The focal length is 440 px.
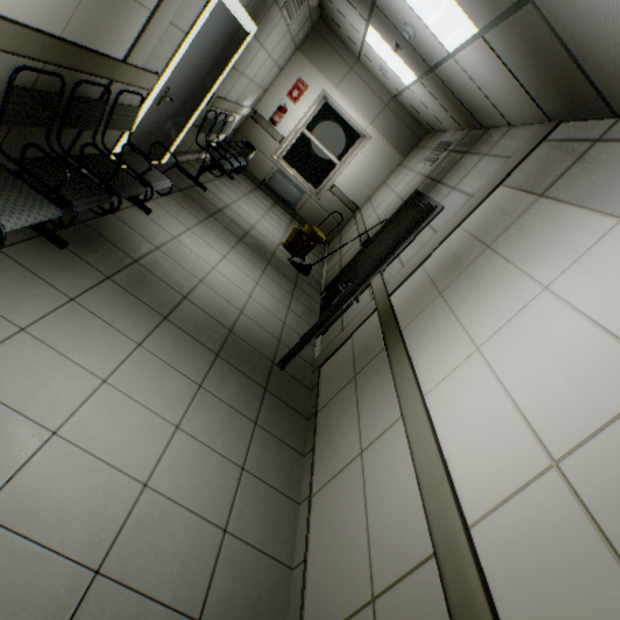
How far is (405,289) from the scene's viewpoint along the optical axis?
411cm

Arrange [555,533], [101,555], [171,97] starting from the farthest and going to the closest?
[171,97], [101,555], [555,533]

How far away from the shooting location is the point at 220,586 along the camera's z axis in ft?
6.96

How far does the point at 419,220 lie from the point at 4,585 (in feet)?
10.9

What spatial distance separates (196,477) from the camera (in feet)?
8.40

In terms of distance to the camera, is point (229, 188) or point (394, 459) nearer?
point (394, 459)

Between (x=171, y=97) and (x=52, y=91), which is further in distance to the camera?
(x=171, y=97)

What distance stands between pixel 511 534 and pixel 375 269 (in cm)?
257

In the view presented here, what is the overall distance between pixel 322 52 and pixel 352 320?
6.79m

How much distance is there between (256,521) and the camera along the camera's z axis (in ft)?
8.51

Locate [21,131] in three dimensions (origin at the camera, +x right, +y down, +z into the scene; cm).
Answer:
(-197, -122, 332)

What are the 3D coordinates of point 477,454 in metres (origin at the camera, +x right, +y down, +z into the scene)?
(0.77, 0.66, 1.90)

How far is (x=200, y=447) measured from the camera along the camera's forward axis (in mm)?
2767

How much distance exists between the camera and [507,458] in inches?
68.3

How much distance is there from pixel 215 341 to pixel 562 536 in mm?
3044

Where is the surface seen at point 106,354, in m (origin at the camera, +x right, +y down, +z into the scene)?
(-1.26, 0.29, 2.86)

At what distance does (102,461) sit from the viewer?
2259 mm

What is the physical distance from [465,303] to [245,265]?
11.3 feet

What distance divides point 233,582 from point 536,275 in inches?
92.6

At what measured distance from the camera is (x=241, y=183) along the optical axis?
921 centimetres

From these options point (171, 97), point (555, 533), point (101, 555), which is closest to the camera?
point (555, 533)

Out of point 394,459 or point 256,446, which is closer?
point 394,459

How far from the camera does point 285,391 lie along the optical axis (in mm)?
3994
